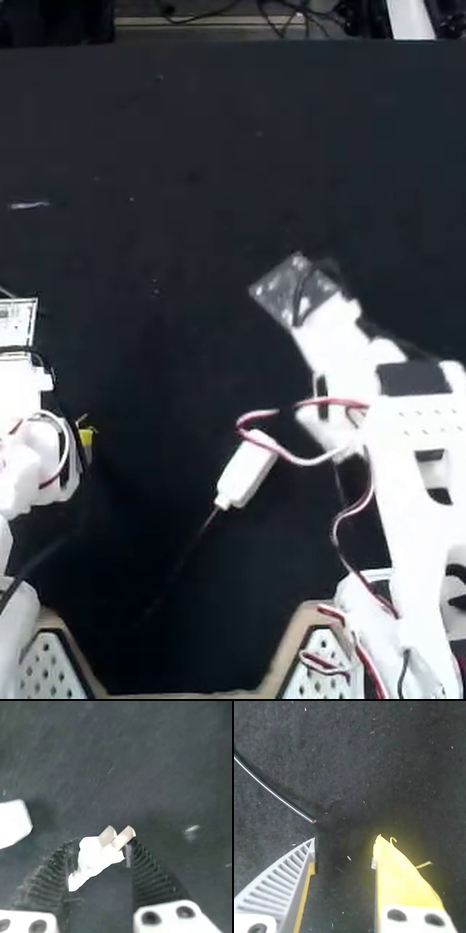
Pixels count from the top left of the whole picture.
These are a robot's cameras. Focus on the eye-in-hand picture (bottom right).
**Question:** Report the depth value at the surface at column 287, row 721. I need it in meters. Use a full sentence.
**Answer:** The estimated depth of the surface at column 287, row 721 from the camera is 0.134 m.

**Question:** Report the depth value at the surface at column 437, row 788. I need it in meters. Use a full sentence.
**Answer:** The estimated depth of the surface at column 437, row 788 from the camera is 0.151 m.

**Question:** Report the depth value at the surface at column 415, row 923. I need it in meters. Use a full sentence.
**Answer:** The estimated depth of the surface at column 415, row 923 from the camera is 0.071 m.

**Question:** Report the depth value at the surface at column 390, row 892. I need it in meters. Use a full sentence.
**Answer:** The estimated depth of the surface at column 390, row 892 from the camera is 0.088 m.

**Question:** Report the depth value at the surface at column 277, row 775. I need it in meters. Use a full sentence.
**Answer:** The estimated depth of the surface at column 277, row 775 from the camera is 0.134 m.

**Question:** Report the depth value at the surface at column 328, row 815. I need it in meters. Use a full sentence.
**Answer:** The estimated depth of the surface at column 328, row 815 from the camera is 0.140 m.

